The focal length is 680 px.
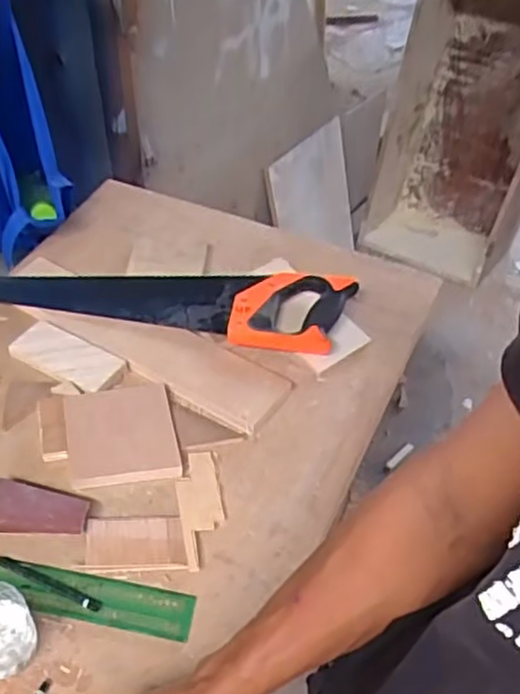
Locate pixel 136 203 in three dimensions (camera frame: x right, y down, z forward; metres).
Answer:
(-0.187, -0.202, 1.031)

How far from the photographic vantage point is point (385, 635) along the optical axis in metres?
0.44

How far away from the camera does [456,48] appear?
6.894ft

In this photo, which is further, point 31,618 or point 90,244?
point 90,244

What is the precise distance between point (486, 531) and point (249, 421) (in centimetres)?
38.4

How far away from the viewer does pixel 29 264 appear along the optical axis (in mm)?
926

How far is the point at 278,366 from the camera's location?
82.7 centimetres

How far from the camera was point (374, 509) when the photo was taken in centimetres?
43.2

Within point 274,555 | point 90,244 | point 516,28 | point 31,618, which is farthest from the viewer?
point 516,28

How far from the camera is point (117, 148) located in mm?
1350

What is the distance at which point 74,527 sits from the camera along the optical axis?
2.081 feet

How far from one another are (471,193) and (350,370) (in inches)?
64.25

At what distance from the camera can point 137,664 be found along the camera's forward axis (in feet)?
1.84

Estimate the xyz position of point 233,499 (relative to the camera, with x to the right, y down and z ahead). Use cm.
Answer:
(-2.9, 16.0, 69.4)

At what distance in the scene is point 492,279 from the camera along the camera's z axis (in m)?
2.25

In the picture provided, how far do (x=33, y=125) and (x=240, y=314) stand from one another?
398 millimetres

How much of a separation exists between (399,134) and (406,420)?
944 millimetres

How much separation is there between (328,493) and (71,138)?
0.83 meters

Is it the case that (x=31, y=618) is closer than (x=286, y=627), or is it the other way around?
(x=286, y=627)

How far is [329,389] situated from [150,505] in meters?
0.26

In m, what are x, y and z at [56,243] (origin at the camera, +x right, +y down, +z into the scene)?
(-0.288, -0.139, 0.962)

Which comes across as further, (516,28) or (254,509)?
(516,28)

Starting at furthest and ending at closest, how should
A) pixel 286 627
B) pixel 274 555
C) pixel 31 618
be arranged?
pixel 274 555
pixel 31 618
pixel 286 627
